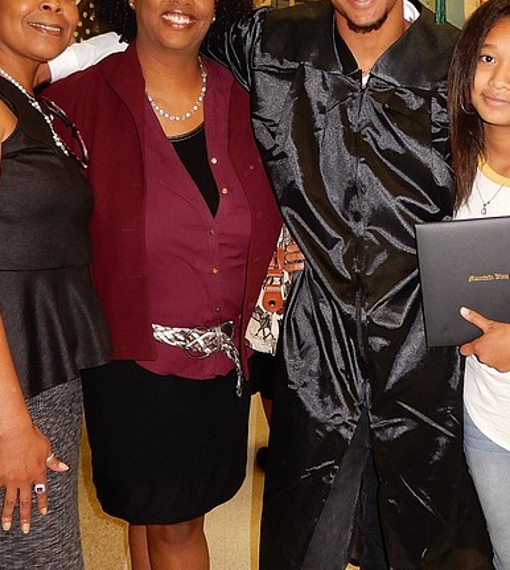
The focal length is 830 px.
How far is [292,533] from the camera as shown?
1559 millimetres

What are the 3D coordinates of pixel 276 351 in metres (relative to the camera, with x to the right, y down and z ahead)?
(0.04, 0.13, 1.57)

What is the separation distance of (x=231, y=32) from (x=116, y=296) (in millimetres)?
593

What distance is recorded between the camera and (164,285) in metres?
1.60

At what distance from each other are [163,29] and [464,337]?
0.81 metres

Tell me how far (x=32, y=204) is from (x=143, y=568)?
98 cm

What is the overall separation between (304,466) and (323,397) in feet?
0.44

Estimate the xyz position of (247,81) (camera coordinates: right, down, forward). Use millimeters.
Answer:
(-14, -414, 1713)

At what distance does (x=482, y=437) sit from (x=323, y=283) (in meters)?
0.40

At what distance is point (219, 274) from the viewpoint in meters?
1.64

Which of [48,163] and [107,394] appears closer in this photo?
[48,163]

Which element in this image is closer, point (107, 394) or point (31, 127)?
point (31, 127)

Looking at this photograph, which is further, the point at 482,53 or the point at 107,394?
the point at 107,394

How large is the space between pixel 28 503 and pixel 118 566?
1447 millimetres

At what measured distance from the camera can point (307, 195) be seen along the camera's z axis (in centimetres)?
152

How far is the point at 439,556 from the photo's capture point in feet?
5.23

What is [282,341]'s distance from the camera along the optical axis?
5.09 feet

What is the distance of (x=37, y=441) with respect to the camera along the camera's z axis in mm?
1370

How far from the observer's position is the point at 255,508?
312 cm

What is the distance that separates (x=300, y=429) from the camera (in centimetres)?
153

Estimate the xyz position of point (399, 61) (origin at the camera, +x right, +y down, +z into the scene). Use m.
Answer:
(0.26, -0.40, 1.51)
